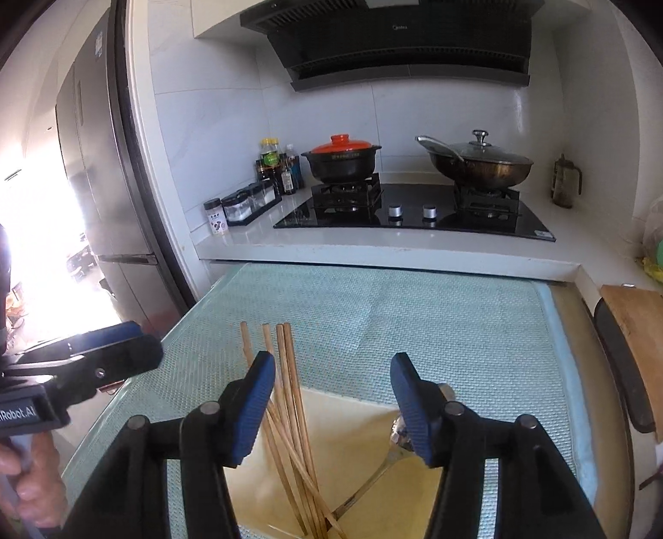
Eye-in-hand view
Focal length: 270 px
The distance from the camera to pixel 473,377 is 30.9 cm.
The depth of pixel 410,238 is 55.9 cm.
The z-distance from the camera to pixel 394,197 is 81.3 cm.
The camera sees pixel 230,244 at a depth of 70.1 cm.
The picture puts pixel 268,309 at a depth of 51.7 cm.
The direct distance between pixel 277,468 and pixel 496,264 works out to 51.5 cm.
The distance from the camera to pixel 496,264 is 46.5 cm.
